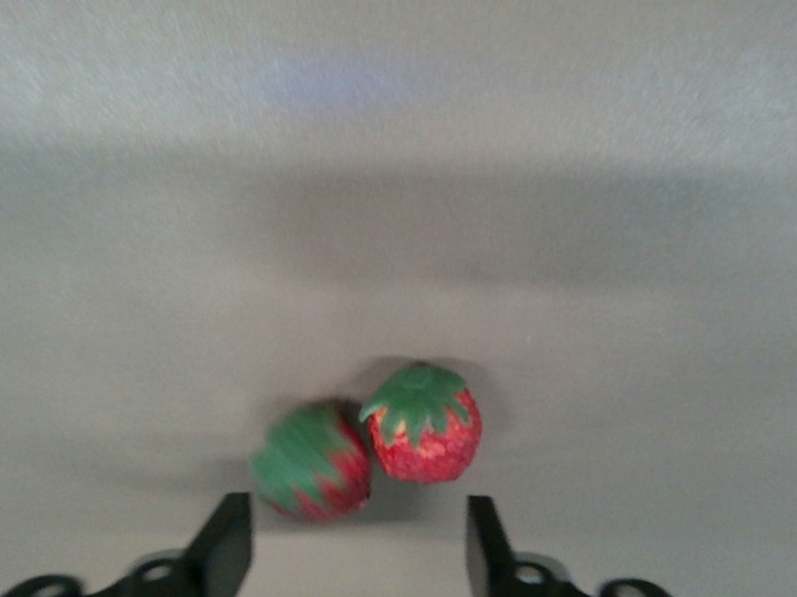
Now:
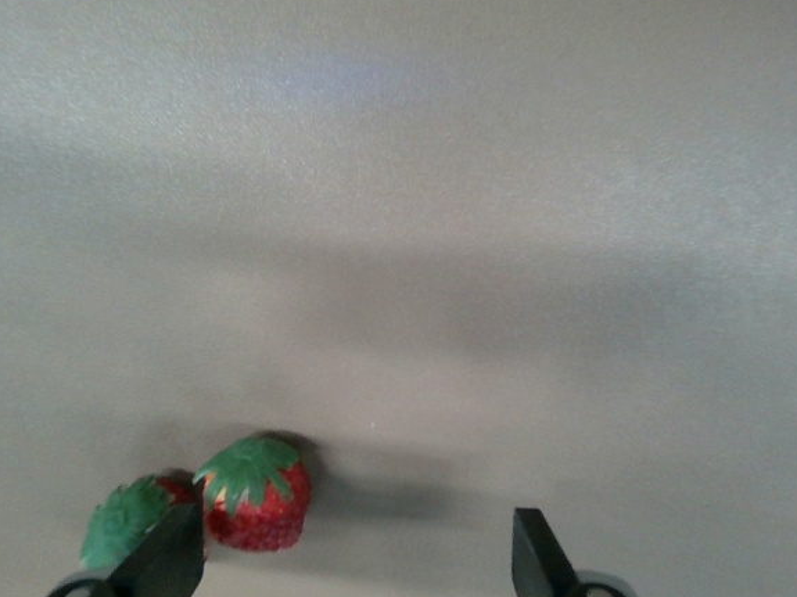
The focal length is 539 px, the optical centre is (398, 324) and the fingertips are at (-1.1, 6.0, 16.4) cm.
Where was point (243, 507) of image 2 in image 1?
[426, 436]
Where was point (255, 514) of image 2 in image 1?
[438, 442]
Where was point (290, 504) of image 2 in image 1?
[469, 429]
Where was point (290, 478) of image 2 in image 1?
[465, 403]
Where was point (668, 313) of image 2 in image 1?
out of view
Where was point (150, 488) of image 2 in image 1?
[310, 430]
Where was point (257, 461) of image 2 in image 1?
[430, 389]
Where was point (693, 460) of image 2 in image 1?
out of view
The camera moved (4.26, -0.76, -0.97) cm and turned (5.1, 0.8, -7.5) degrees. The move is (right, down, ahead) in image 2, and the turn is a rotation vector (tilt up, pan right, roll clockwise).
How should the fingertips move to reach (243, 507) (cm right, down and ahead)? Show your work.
In image 1: (426, 436)
Lens distortion: small
With the camera's turn undone = (426, 436) rotated by (-5.1, -0.8, 7.5) degrees = (401, 489)
Shift in x = 401 - 243 = 158 px
Pixels from centre = 401 - 398 = 3 px
Depth = (focal length * move right - pixels from centre * move ahead) / shift = (539 * 4.26 - 3 * (-0.97)) / 158 = (2296.14 - (-2.91)) / 158 = 2299.05 / 158 = 14.6 cm
Right of the camera = (x - centre x) * depth / focal length = (243 - 398) * 14.6 / 539 = -4.2 cm
Down from the camera = (y - centre y) * depth / focal length = (507 - 324) * 14.6 / 539 = 5.0 cm
Offset = (right, down, depth) - fingertips = (-4.2, 5.0, 14.6) - (-1.1, 6.0, 16.4) = (-3.1, -1.0, -1.8) cm
Between the fingers? maybe
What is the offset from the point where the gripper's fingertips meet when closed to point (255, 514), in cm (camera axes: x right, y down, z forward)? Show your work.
In image 1: (438, 442)
Lens distortion: small
With the camera's turn undone = (438, 442) rotated by (-5.1, -0.8, 7.5) degrees = (412, 497)
Shift in x = 412 - 255 = 157 px
Pixels from centre = 412 - 398 = 14 px
Depth = (focal length * move right - pixels from centre * move ahead) / shift = (539 * 4.26 - 14 * (-0.97)) / 157 = (2296.14 - (-13.58)) / 157 = 2309.72 / 157 = 14.7 cm
Right of the camera = (x - centre x) * depth / focal length = (255 - 398) * 14.7 / 539 = -3.9 cm
Down from the camera = (y - centre y) * depth / focal length = (514 - 324) * 14.7 / 539 = 5.2 cm
Offset = (right, down, depth) - fingertips = (-3.9, 5.2, 14.7) - (-1.1, 6.0, 16.4) = (-2.8, -0.8, -1.7) cm
Between the fingers? maybe
